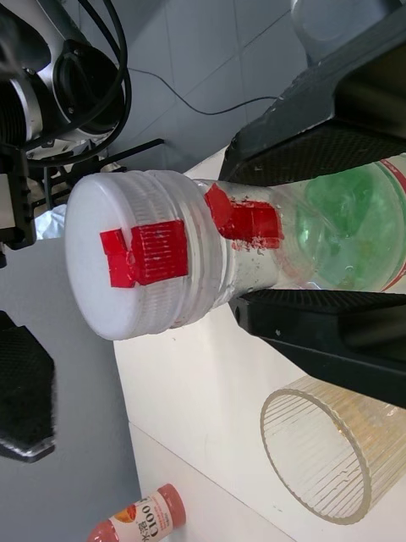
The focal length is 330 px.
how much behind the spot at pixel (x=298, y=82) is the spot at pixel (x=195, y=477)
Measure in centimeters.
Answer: 42.7 centimetres
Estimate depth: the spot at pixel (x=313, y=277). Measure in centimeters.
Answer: 10.3 centimetres
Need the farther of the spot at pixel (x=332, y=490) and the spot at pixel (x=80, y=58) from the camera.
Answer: the spot at pixel (x=80, y=58)
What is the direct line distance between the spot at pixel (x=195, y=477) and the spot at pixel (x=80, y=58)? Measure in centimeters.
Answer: 53.0 centimetres
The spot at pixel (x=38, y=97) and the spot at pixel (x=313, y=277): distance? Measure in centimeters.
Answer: 26.1 centimetres
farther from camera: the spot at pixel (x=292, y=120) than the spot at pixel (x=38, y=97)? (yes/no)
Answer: no
